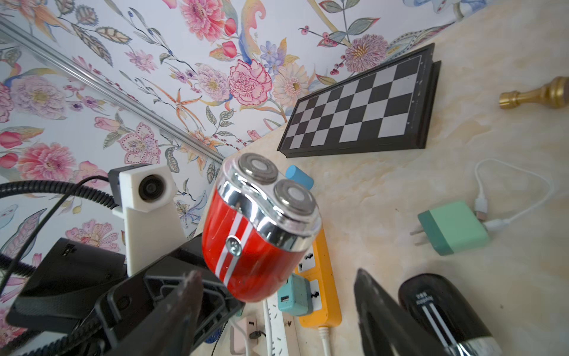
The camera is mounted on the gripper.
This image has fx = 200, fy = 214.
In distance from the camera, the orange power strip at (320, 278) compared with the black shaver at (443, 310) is farther.
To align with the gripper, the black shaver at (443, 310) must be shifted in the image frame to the left.
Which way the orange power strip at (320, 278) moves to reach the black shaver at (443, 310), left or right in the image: right.
